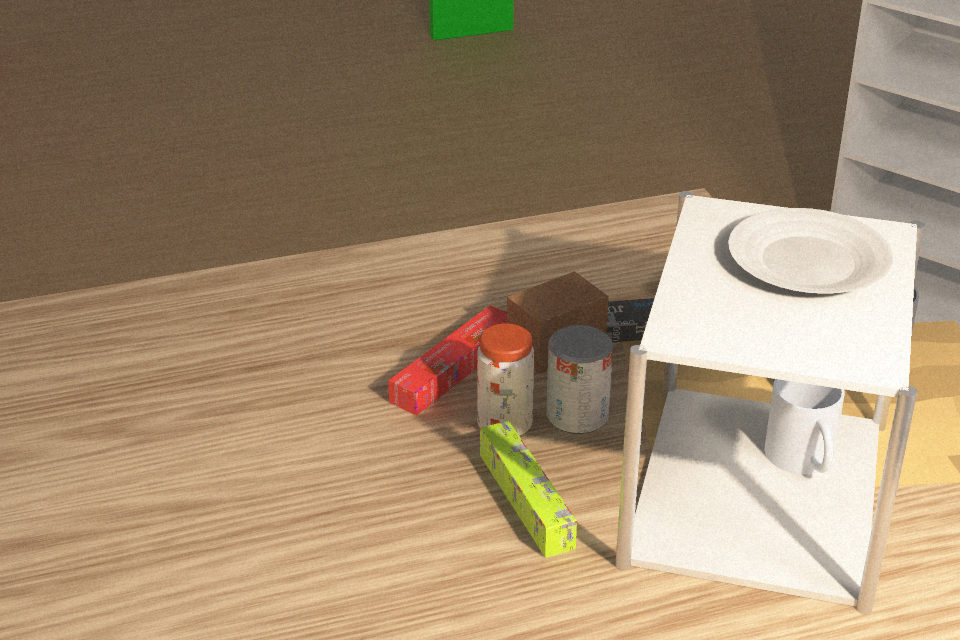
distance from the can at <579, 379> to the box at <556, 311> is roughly 0.15 meters
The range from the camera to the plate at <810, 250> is 1.57 meters.
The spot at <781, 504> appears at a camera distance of 1.65 meters.
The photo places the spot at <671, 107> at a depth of 4.27 meters.
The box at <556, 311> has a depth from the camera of 1.84 meters.
